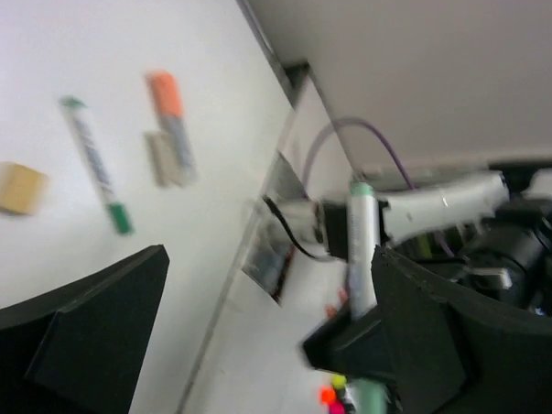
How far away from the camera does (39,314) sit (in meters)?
0.078

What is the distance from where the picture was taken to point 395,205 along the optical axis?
0.447 meters

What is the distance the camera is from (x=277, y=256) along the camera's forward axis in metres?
0.556

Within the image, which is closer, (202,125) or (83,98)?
(83,98)

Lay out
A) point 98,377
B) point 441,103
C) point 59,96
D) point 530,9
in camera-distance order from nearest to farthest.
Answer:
point 98,377, point 59,96, point 530,9, point 441,103

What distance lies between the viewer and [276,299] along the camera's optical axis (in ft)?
1.798

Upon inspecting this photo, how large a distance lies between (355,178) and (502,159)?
30.7 centimetres

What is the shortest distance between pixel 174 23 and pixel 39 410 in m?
0.409

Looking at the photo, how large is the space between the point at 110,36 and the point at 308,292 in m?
0.487

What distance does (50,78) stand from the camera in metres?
0.282

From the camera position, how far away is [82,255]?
298 millimetres

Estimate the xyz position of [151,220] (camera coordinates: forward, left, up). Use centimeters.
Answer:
(35.9, 12.4, -1.3)

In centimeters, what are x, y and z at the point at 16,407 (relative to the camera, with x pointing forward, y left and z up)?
(6.9, 5.0, -3.9)

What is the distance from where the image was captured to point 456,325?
7.7 centimetres

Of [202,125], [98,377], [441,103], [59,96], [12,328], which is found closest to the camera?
[12,328]

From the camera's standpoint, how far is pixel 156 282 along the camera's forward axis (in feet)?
0.455

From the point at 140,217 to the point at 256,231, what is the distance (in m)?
0.195

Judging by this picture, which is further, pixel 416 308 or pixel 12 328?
pixel 416 308

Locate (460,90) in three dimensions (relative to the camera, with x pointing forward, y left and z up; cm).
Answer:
(62.4, -32.6, 20.6)

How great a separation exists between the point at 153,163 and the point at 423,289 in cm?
32.2

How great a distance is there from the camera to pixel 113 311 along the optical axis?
4.11 inches

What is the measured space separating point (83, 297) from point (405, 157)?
78.8 cm

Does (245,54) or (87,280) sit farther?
(245,54)
